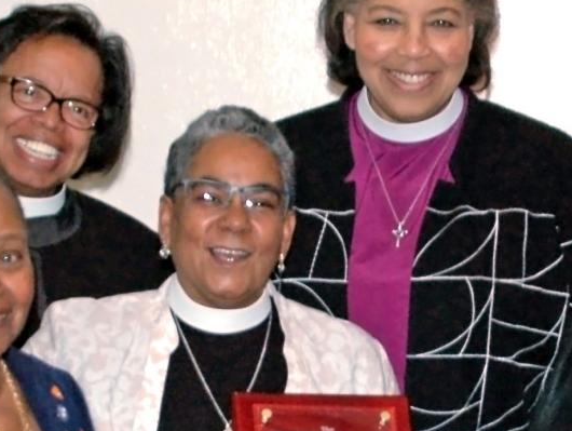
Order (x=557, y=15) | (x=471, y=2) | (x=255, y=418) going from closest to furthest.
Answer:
1. (x=255, y=418)
2. (x=471, y=2)
3. (x=557, y=15)

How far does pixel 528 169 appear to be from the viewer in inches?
123

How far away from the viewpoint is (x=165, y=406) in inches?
107

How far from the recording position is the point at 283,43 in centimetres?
395

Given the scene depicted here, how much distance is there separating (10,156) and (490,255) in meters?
0.99

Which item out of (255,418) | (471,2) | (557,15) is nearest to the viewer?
(255,418)

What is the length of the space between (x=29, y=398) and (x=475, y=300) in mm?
1003

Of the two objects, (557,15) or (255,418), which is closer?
(255,418)

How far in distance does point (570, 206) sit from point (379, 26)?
0.53m

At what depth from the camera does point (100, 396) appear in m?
2.66

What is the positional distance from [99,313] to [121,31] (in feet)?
4.49

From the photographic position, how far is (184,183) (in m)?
2.80

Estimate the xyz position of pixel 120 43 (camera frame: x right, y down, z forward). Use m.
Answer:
(-0.35, -0.36, 3.23)

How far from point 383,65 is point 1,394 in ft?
3.61

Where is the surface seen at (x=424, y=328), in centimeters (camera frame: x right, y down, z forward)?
(28, 23, 304)

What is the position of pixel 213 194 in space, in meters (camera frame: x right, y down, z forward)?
(-0.13, -0.04, 2.78)

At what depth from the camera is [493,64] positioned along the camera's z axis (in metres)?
3.91

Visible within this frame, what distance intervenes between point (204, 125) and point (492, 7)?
706 millimetres

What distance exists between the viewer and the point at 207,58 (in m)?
3.96

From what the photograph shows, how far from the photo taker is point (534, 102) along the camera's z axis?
3921 mm

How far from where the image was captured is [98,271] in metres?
3.16

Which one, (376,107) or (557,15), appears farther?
(557,15)

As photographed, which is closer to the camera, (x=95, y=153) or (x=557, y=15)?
(x=95, y=153)
